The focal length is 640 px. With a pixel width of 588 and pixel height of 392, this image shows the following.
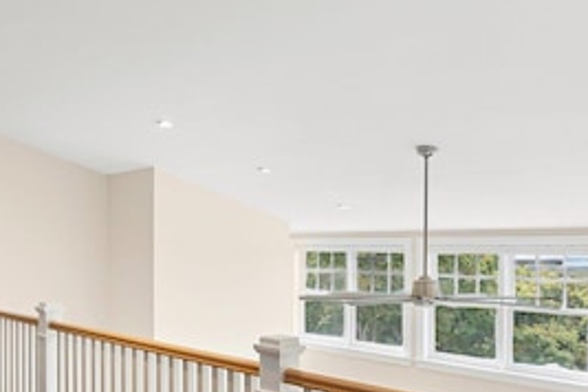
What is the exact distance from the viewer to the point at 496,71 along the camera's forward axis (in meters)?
3.78

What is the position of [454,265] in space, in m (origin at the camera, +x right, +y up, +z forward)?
(1.74, -0.81, 7.45)

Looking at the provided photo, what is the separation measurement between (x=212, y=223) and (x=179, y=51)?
10.6 feet

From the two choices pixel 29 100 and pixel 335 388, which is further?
pixel 29 100

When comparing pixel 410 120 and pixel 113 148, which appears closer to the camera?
pixel 410 120

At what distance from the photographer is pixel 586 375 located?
20.7 feet

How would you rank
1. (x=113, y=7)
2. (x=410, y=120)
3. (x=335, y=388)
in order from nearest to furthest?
(x=335, y=388), (x=113, y=7), (x=410, y=120)

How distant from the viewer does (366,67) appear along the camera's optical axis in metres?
3.89

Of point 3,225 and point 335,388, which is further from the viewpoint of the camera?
point 3,225

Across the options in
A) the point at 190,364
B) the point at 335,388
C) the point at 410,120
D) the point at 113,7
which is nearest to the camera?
the point at 335,388

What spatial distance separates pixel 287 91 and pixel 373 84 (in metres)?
0.57

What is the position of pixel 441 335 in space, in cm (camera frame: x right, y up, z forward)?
(160, -159, 730)

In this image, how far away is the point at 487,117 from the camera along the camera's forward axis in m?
4.32

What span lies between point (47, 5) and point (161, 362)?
2.06 metres

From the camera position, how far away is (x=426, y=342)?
7.31 metres

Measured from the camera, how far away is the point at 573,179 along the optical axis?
17.0 feet

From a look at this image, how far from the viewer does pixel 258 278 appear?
7.57m

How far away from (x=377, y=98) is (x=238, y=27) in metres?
1.10

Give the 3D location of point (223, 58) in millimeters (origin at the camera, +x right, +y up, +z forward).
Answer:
(-450, 813, 3960)

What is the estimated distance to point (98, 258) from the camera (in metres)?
6.64

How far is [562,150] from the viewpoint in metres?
4.68

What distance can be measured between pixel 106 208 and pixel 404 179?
3.15m

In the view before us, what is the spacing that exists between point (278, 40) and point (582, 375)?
4600mm
